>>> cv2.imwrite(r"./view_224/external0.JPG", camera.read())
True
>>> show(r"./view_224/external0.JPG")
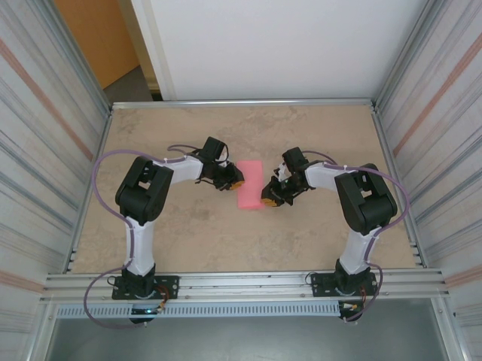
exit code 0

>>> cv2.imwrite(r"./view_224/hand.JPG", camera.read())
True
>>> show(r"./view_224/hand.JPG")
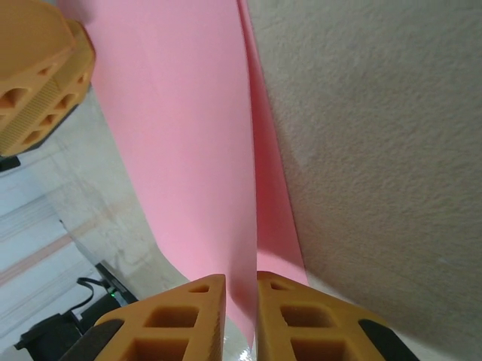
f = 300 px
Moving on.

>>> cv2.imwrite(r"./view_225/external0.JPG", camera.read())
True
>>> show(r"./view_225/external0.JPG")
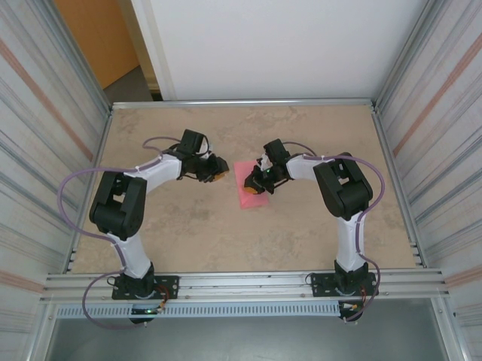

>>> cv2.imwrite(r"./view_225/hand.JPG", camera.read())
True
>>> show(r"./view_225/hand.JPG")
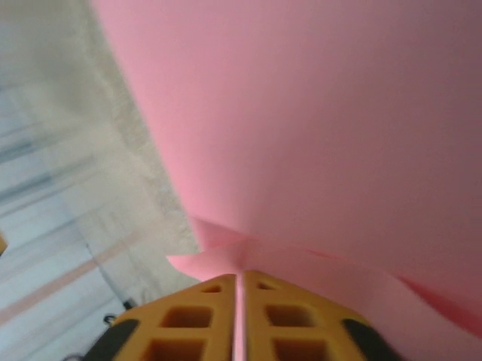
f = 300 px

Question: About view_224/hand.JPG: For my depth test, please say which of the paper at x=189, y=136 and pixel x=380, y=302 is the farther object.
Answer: I think the paper at x=189, y=136.

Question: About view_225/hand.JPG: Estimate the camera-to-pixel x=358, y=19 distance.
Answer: It's roughly 3.8 centimetres from the lens.

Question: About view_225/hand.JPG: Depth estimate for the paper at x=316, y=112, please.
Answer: Maybe 4.9 centimetres.

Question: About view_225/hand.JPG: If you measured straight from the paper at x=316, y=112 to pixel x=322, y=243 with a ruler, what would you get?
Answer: Estimated: 2.9 centimetres.

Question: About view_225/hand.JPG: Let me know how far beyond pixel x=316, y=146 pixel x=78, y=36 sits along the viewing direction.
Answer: It's 6.2 centimetres farther away.

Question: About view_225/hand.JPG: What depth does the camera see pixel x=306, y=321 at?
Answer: 7.1 centimetres.

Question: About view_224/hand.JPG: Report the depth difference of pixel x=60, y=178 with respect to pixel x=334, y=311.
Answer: Roughly 27.9 centimetres.

